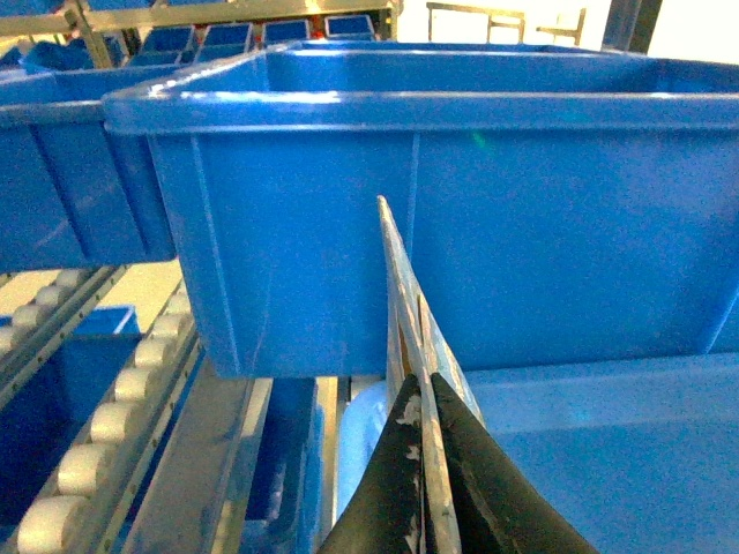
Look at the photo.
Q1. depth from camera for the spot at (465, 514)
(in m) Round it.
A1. 0.07 m.

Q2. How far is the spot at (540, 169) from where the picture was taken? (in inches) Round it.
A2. 9 in.

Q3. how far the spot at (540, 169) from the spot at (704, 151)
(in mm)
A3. 82 mm.

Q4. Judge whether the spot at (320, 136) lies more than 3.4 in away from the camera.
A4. Yes.

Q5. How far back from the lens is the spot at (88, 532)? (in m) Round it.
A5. 0.24 m.

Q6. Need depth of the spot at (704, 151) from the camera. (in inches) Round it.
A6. 9 in.

